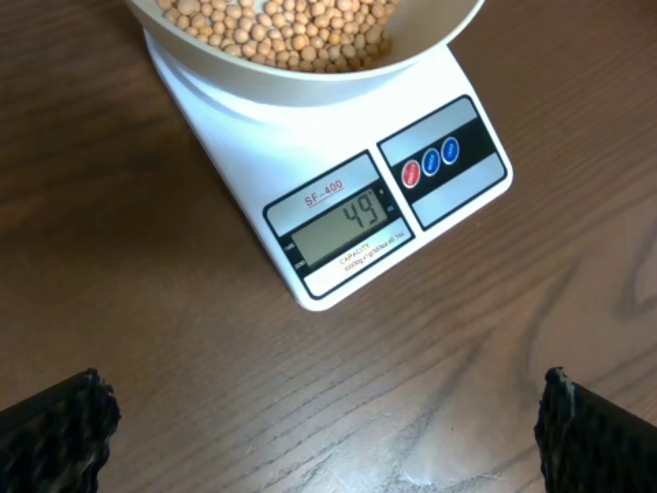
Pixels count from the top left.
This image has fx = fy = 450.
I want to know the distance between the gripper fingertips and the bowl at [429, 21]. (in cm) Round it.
roughly 16 centimeters
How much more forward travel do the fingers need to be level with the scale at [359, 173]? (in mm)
roughly 161 millimeters
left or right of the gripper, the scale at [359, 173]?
right
